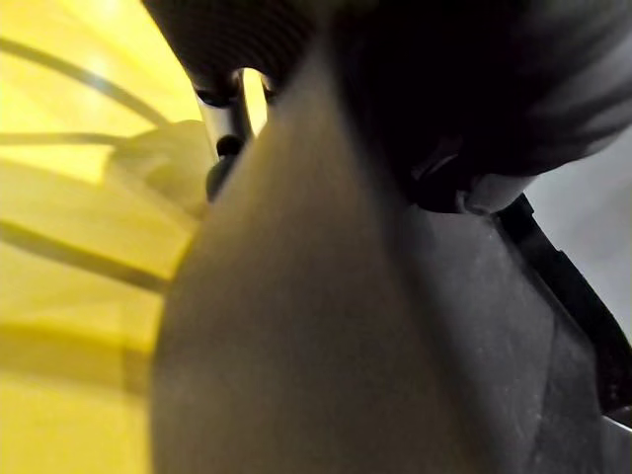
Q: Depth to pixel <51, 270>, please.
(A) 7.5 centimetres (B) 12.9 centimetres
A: B
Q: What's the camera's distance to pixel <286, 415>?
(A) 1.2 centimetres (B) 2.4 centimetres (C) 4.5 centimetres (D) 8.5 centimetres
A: D
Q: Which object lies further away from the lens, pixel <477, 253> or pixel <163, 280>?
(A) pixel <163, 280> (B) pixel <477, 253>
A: A
